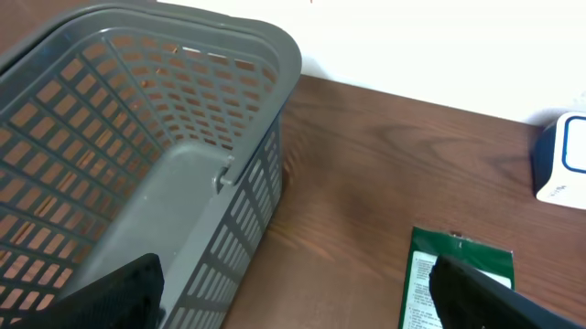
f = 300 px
The camera sees the grey basket located at <137, 137> at a depth of 46 cm.
Of the two, point <391, 181> and point <267, 137>, the one nearest the camera is point <267, 137>.
The depth of point <475, 179> is 50 cm.
